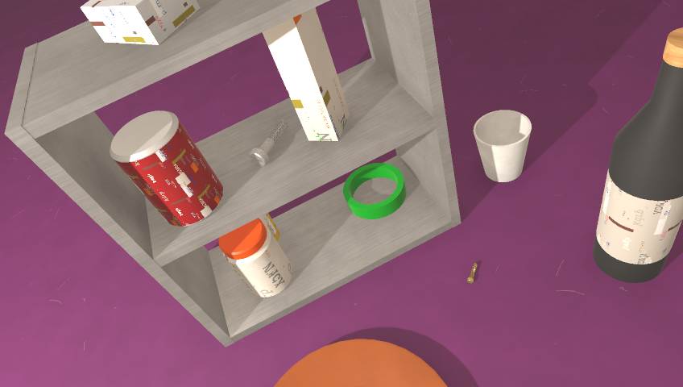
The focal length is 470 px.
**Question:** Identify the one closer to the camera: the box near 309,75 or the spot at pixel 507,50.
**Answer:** box near 309,75

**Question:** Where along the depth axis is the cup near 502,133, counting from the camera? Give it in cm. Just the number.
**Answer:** 70.9

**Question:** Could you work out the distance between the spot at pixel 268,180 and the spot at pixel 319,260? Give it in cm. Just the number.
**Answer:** 19.0

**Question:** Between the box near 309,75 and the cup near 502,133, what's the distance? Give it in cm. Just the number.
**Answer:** 35.3

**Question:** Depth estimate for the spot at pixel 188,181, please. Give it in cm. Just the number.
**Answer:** 48.7

